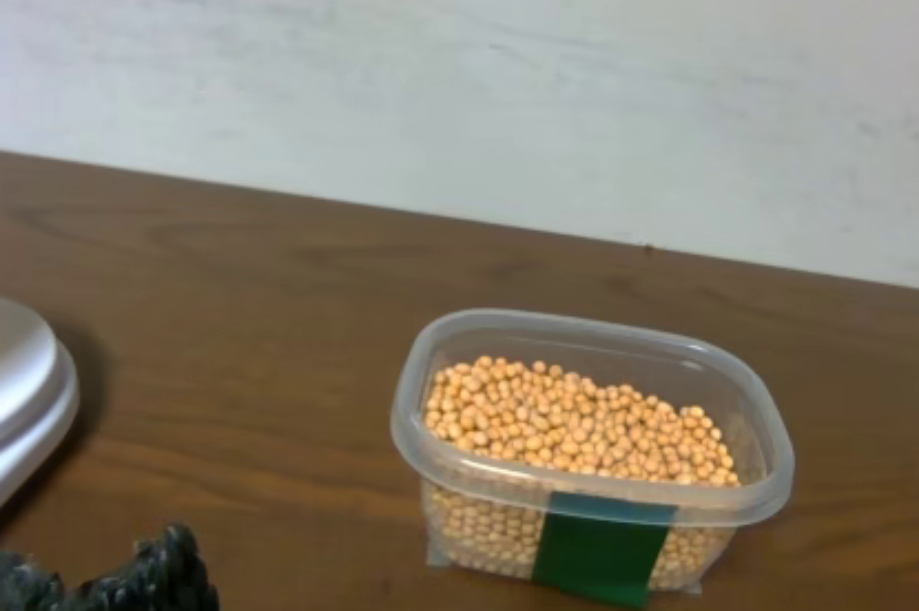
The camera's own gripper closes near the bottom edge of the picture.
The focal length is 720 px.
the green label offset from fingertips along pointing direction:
14 cm
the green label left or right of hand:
right
